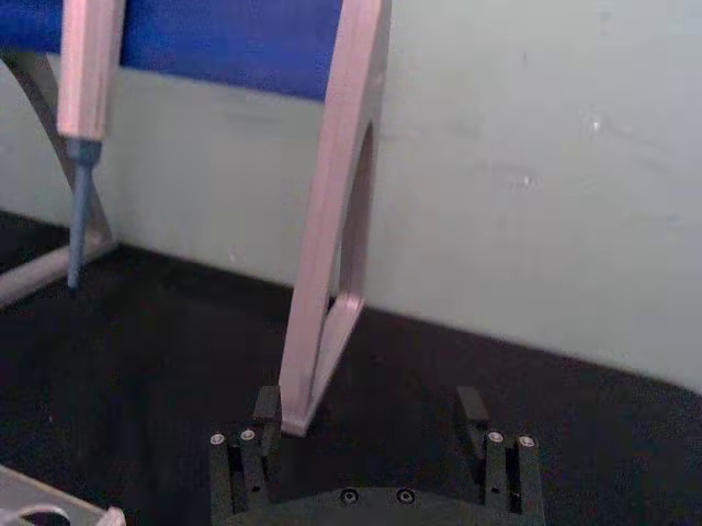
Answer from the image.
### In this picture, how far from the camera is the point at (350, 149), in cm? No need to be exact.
Maybe 24 centimetres.

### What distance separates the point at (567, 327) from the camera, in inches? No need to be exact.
16 inches.

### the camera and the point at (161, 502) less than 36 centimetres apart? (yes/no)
Yes.

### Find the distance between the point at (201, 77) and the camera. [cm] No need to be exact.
26 centimetres from the camera.

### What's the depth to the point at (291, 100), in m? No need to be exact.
It's 0.37 metres away.

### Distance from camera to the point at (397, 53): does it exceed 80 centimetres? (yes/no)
No.

